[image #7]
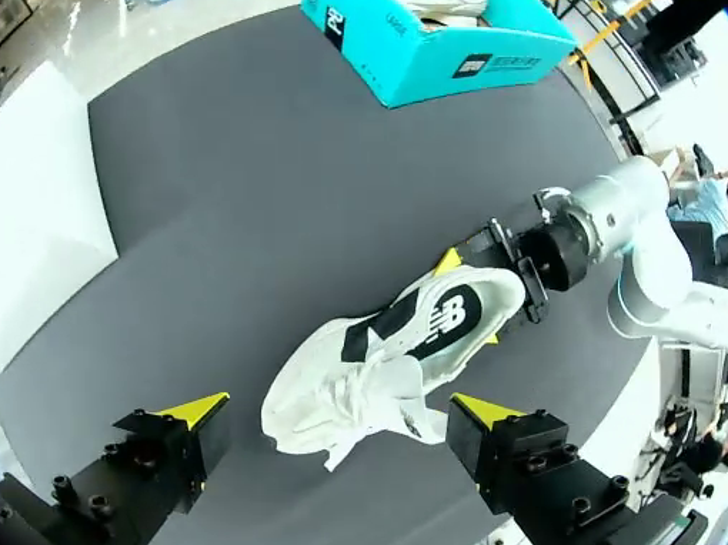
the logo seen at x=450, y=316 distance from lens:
31.8 cm
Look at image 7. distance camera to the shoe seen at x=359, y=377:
24.5 cm
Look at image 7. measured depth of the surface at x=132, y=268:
28.4 cm
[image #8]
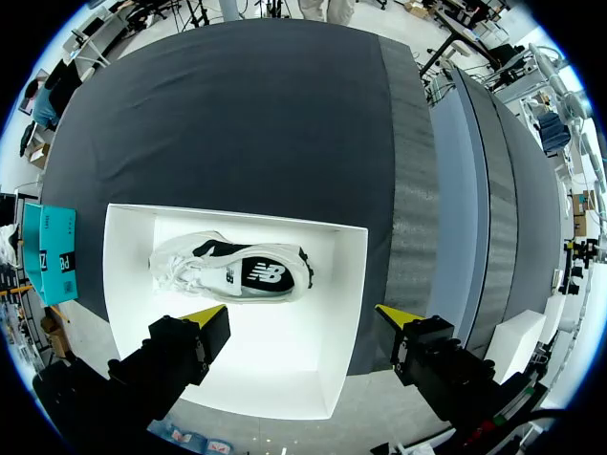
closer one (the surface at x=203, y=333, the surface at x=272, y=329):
the surface at x=203, y=333
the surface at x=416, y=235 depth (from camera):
37.9 cm
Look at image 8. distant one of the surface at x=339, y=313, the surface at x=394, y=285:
the surface at x=394, y=285
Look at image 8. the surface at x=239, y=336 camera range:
33.7 cm
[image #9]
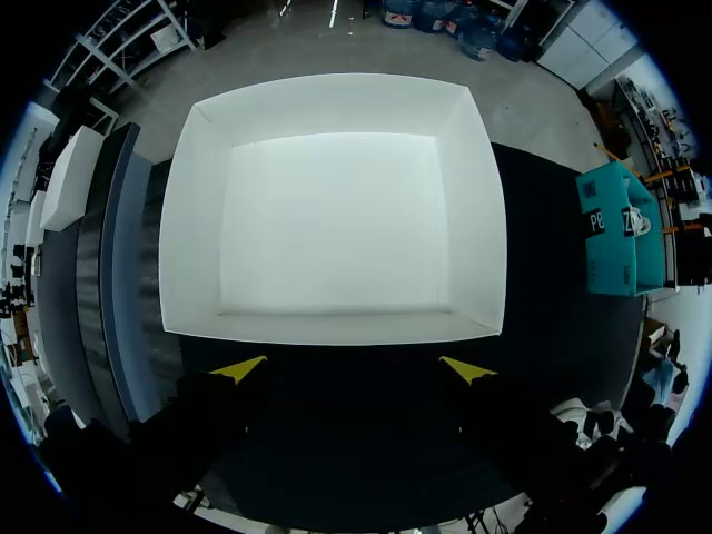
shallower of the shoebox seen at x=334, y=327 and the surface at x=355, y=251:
the shoebox seen at x=334, y=327
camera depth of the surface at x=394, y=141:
34.7 cm
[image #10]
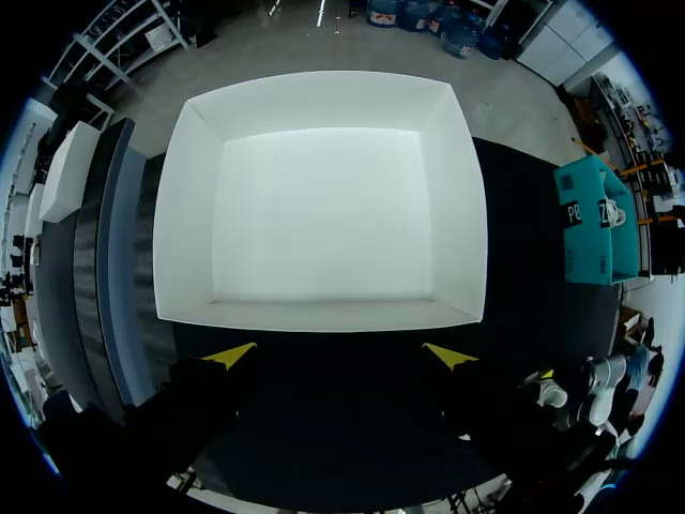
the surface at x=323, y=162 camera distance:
34.7 cm
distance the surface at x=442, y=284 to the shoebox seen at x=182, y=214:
39.1 cm
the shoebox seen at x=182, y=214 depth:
25.6 cm
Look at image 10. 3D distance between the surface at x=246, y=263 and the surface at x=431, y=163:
34.2 cm
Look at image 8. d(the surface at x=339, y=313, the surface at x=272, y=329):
14.4 cm
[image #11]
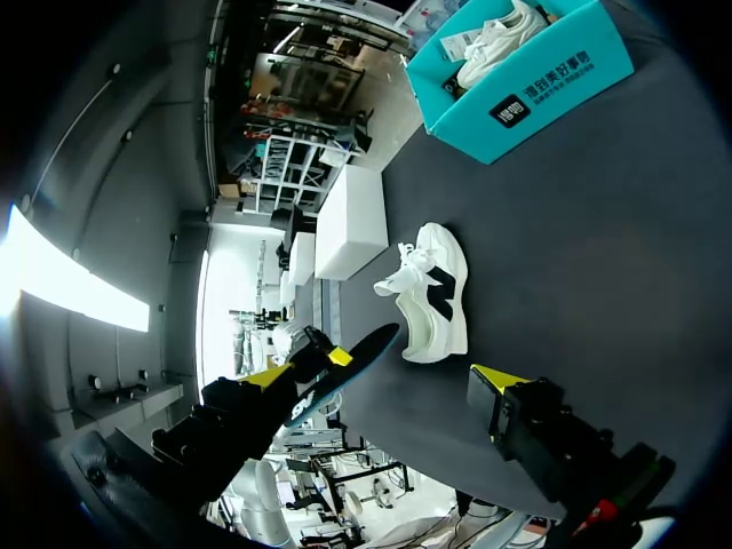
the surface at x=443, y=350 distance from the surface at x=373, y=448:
190.3 cm
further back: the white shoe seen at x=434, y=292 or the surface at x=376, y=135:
the surface at x=376, y=135
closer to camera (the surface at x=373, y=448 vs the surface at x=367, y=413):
the surface at x=367, y=413
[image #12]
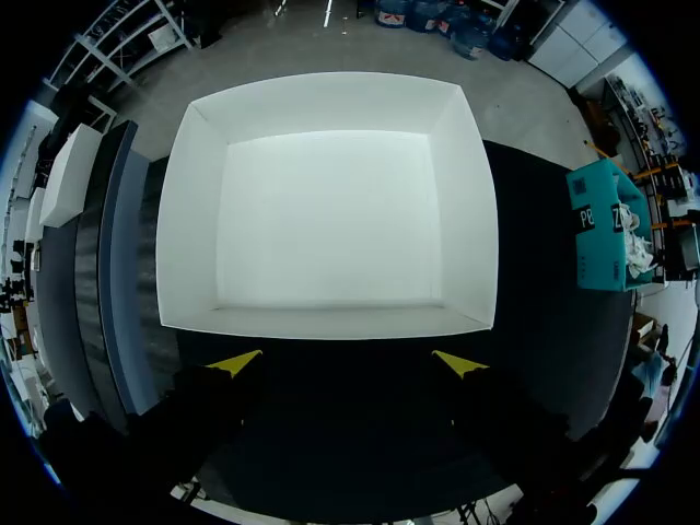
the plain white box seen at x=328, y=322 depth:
26.0 cm
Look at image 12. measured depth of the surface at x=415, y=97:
25.4 cm
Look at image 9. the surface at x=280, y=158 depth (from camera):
34.5 cm
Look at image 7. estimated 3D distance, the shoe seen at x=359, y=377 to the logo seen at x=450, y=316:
13.0 cm
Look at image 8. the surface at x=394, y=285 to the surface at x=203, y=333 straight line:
38.5 cm
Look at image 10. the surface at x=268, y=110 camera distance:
28.4 cm
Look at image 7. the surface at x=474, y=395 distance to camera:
35.5 cm
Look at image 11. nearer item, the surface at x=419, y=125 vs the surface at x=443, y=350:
the surface at x=443, y=350
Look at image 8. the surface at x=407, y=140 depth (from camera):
38.5 cm
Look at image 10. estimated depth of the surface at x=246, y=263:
34.5 cm
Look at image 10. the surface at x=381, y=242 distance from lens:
34.8 cm
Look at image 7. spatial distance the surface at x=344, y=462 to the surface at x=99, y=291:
37.6 cm
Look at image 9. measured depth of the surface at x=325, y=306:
34.7 cm
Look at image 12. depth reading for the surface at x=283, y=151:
34.5 cm
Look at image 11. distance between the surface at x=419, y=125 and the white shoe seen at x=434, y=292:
218.6 cm
